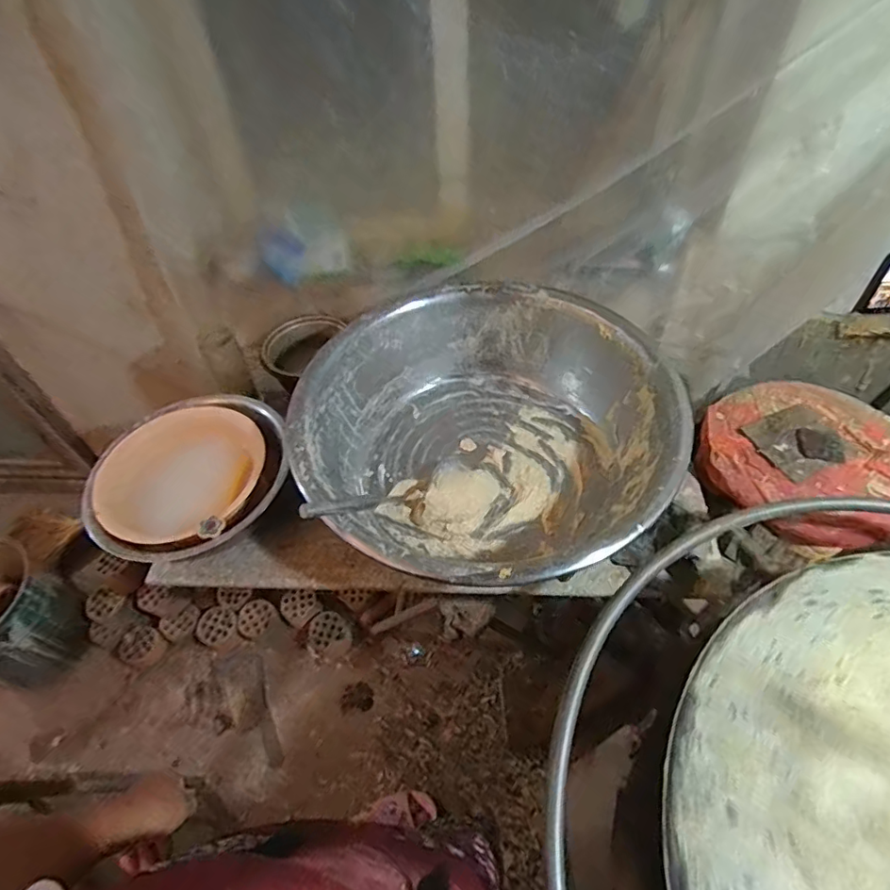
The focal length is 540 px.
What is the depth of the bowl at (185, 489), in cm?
90.3
